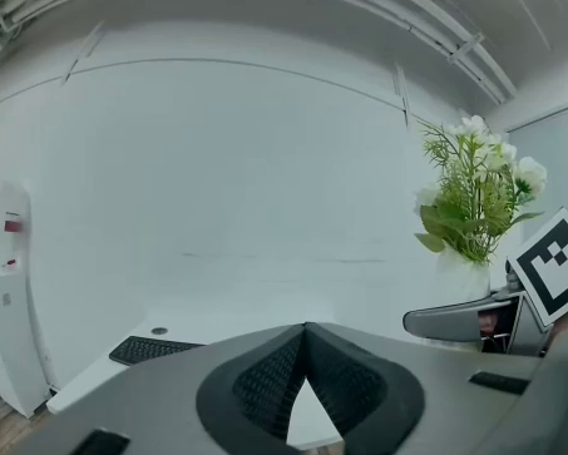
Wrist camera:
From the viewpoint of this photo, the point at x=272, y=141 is 105.3 centimeters away.
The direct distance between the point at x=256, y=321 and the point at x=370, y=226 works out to 87.8 centimeters.
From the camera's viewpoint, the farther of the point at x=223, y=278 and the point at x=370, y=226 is the point at x=370, y=226.
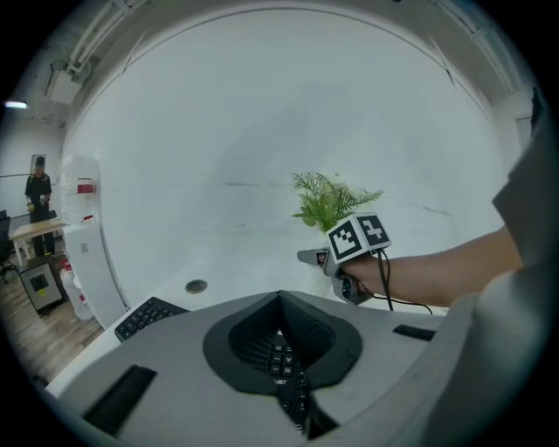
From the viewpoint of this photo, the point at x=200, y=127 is 37.2 centimeters away.
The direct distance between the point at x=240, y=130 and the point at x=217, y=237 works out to 37.3 centimeters.
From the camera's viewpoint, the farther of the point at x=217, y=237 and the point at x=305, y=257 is the point at x=217, y=237.
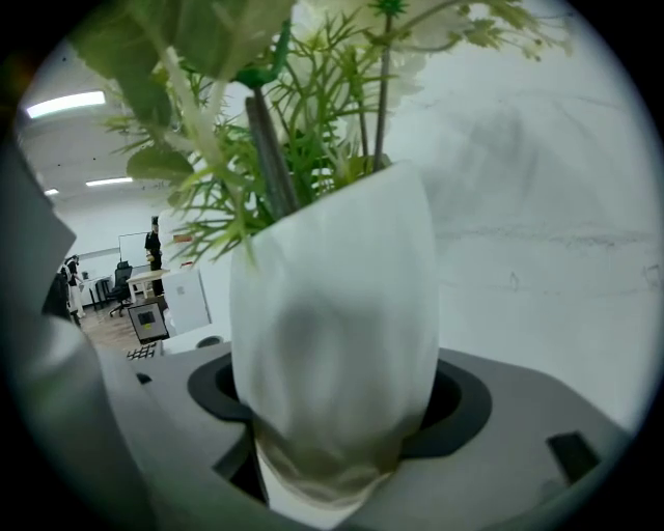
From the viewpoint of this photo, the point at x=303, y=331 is 6.6 centimeters away.
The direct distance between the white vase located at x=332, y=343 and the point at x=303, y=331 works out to 1.4 centimeters.
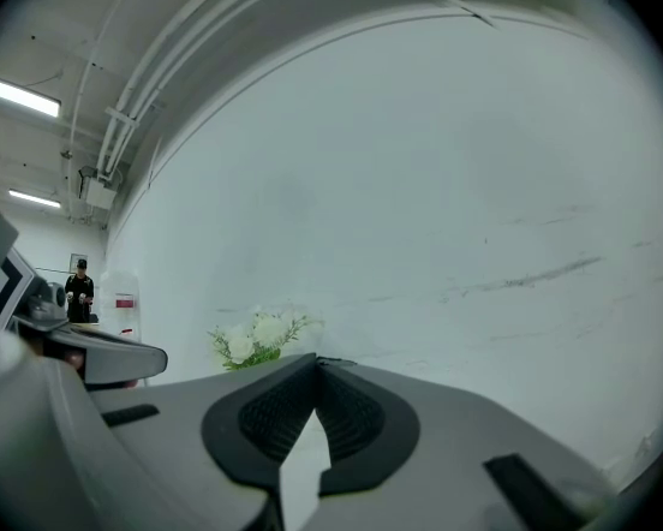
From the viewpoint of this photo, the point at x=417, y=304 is 34.8 centimeters away.
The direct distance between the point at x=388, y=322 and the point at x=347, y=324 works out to 8.9 centimeters.
